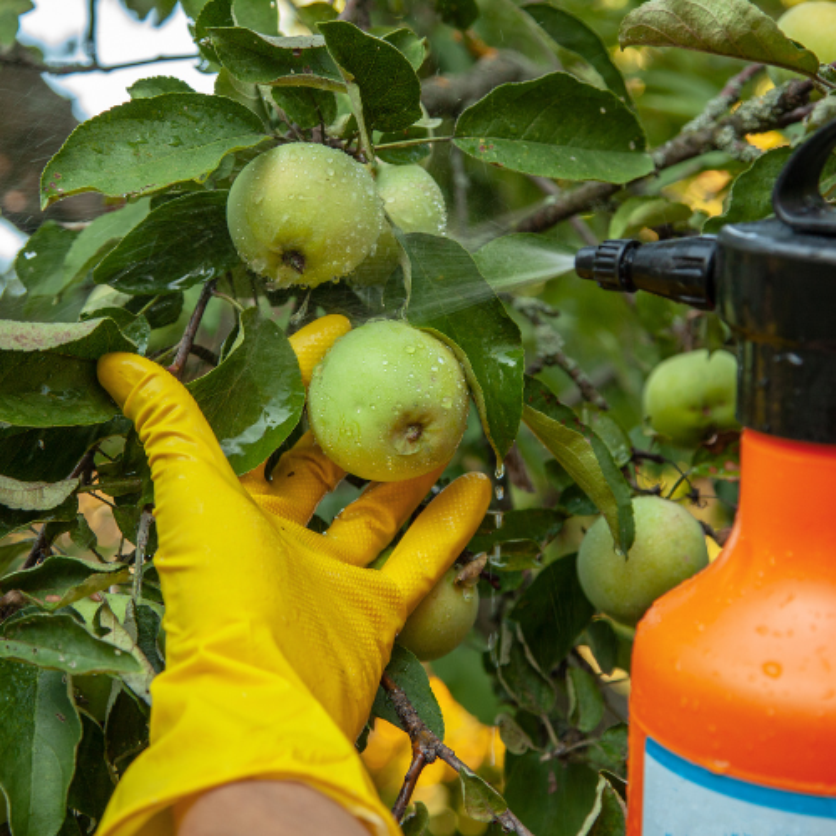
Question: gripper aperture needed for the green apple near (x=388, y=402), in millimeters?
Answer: To grasp the green apple near (x=388, y=402), the gripper must open about 62 millimeters.

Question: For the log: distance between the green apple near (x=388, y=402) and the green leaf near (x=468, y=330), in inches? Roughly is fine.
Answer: The estimated distance from the green leaf near (x=468, y=330) to the green apple near (x=388, y=402) is 2 inches.

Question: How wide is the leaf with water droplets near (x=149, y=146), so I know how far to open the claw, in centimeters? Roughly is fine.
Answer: The leaf with water droplets near (x=149, y=146) measures 4 centimeters across.

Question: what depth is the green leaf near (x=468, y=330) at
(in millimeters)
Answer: The distance from the camera to the green leaf near (x=468, y=330) is 525 millimeters.

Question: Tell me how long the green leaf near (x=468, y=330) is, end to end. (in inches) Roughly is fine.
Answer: The longest measurement of the green leaf near (x=468, y=330) is around 4 inches.

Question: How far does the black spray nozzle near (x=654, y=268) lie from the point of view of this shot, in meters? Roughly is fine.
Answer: The black spray nozzle near (x=654, y=268) sits 0.44 meters from the camera.

